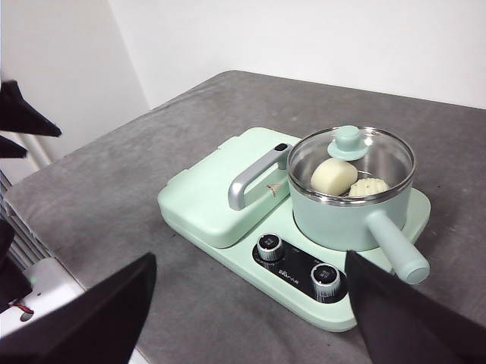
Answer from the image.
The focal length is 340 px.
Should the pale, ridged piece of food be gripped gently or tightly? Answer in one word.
Gently
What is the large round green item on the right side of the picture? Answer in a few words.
A cooking pot
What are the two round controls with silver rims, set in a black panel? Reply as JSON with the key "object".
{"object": "knobs"}
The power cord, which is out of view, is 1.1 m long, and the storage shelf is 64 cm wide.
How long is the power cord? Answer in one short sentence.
The power cord is 1.1 m long.
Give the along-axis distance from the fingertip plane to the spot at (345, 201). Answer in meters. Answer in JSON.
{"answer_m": 0.247}
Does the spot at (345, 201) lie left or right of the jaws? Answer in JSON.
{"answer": "right"}
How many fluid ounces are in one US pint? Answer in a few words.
16 US fluid ounces
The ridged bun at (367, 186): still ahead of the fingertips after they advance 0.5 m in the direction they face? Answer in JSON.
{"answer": false}
